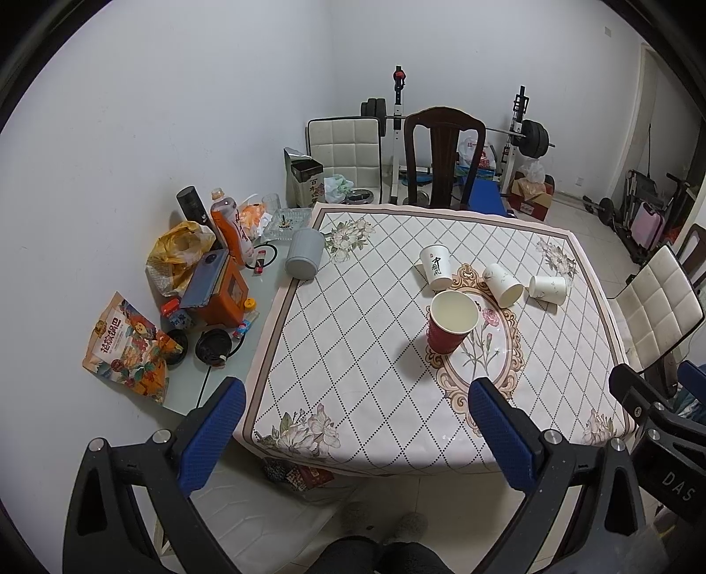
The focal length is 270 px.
The answer for where the bottle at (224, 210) is vertically in the image relative to the red paper cup is up.
to get centred horizontally in the frame, the bottle needs to go right.
To place the red paper cup at the bottle, the robot would have to move it horizontally to the left in the image.
For the red paper cup to get to the grey cylinder, it must be dragged across the image to the left.
